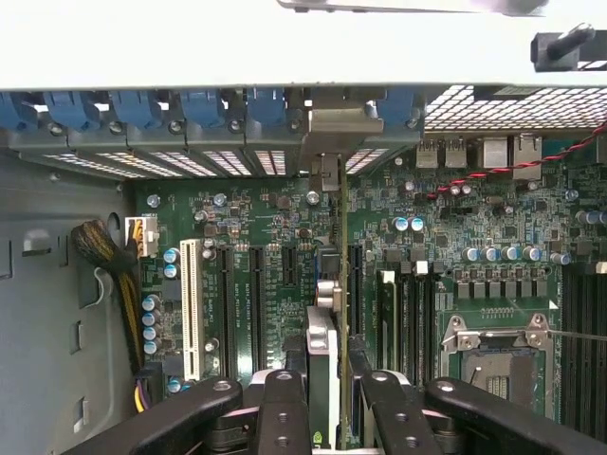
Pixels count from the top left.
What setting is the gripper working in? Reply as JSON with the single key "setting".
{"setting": "inside an open computer case"}

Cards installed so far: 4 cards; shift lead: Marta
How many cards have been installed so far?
4 cards

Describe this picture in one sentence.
A black gripper holds an upright card over a green circuit board in a metal computer case, with a row of blue clips along the back.

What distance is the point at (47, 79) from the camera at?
8.6cm

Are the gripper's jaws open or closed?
Nearly closed, around a card

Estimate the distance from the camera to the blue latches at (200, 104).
11.4cm

